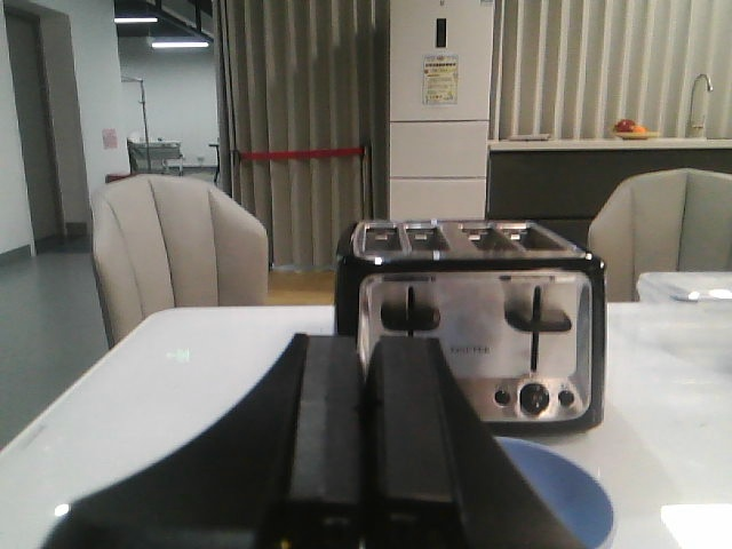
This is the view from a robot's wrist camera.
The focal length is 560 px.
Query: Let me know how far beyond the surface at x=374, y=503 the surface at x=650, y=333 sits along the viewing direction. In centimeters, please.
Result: 72.6
